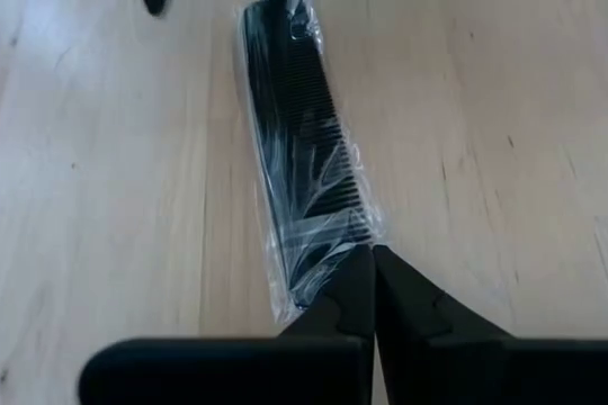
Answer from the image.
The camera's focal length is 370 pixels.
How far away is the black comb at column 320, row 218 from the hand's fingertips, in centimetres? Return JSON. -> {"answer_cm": 2.1}
